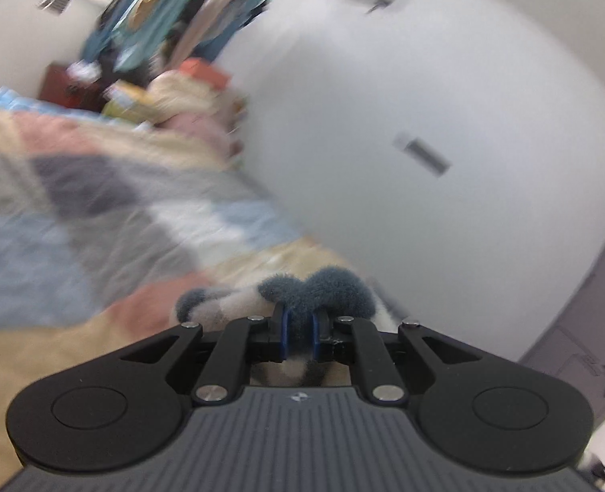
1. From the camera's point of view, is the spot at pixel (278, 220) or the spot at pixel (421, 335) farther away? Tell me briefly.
The spot at pixel (278, 220) sits farther back.
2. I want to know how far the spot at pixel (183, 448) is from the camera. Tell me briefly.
It's about 4.3 cm away.
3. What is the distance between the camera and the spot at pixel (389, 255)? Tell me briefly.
The camera is 172.6 cm from the spot at pixel (389, 255).
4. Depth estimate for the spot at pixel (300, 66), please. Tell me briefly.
Estimated at 174.7 cm.
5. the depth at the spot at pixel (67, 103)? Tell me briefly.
About 117.6 cm from the camera.
